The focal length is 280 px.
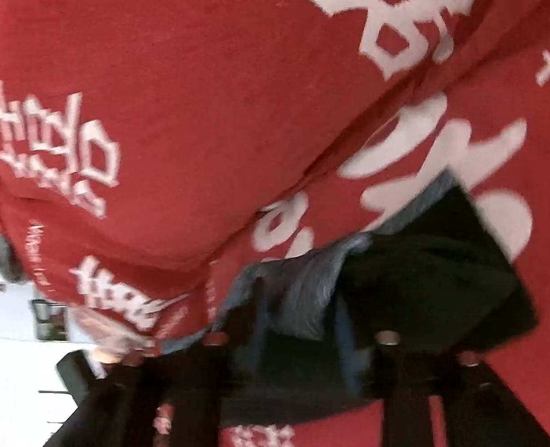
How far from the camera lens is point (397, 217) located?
0.744 ft

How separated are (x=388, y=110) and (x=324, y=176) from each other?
0.108 metres

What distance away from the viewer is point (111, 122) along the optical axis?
0.826ft

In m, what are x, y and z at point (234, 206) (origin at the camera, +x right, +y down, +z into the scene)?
(-0.054, -0.022, 0.362)

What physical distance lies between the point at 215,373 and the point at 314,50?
8.88 inches

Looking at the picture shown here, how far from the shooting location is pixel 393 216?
0.757 feet

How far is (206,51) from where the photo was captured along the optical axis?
0.193 metres

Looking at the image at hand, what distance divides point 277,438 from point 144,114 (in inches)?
16.91

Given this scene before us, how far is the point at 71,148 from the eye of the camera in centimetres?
28.0

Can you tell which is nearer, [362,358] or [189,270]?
[362,358]

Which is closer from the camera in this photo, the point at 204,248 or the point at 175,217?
the point at 175,217

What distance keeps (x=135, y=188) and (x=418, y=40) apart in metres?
0.360

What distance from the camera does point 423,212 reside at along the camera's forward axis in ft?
0.671

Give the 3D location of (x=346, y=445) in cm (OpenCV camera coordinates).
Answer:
(6.8, 23.5, 21.4)

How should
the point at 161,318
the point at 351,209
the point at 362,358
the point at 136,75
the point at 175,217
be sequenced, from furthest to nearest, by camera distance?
the point at 161,318
the point at 175,217
the point at 351,209
the point at 136,75
the point at 362,358

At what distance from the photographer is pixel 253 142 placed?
0.267 metres

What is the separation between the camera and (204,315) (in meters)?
0.599

